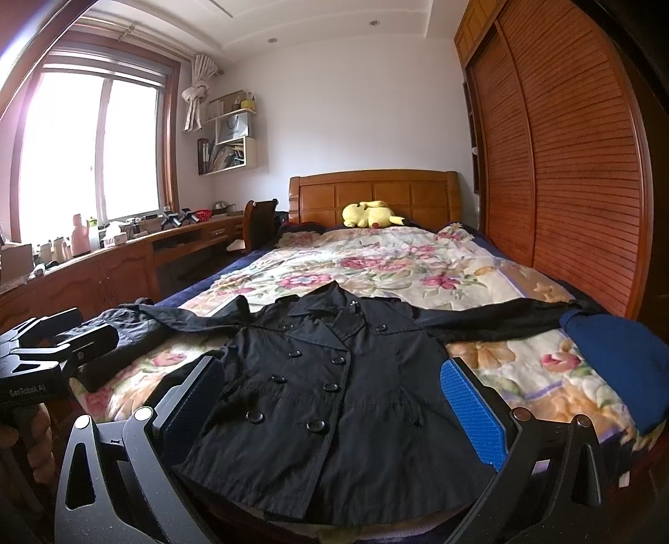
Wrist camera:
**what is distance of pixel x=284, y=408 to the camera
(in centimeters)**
33.0 cm

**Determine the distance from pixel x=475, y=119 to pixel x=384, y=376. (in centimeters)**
177.5 cm

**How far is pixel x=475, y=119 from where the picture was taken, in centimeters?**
128.9 cm

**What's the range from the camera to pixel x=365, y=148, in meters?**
1.890 m

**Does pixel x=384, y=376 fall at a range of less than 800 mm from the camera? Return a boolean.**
true

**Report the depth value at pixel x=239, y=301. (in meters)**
0.626 m

